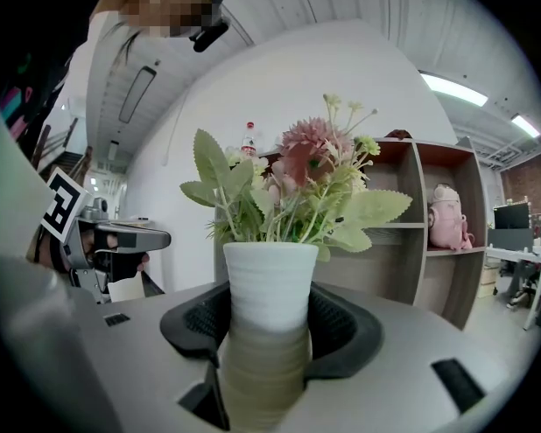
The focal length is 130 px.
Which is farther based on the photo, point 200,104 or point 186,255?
point 200,104

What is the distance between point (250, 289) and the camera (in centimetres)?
7.6

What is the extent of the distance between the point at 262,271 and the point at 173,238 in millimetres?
1071

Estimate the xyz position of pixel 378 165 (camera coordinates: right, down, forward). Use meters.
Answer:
(0.389, -0.180, 0.381)

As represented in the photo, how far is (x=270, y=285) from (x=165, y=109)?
9.471 feet

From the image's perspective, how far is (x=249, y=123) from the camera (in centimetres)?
57.7

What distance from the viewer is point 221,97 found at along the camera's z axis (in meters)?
0.798

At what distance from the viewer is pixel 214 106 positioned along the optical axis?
0.818 meters

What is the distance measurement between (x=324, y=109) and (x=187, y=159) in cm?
96.3

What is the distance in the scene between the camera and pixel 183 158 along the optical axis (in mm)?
903

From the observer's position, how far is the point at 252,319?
0.251ft

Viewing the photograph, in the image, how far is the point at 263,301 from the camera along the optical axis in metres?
0.075

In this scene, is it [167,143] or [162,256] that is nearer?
[162,256]

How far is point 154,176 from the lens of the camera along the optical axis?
3.926 ft

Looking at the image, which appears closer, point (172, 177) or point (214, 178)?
point (214, 178)

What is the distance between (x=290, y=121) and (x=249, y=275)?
66.6 centimetres

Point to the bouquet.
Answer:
[293, 188]

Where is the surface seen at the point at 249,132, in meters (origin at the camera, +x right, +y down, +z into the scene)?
(-0.104, -0.413, 0.578)
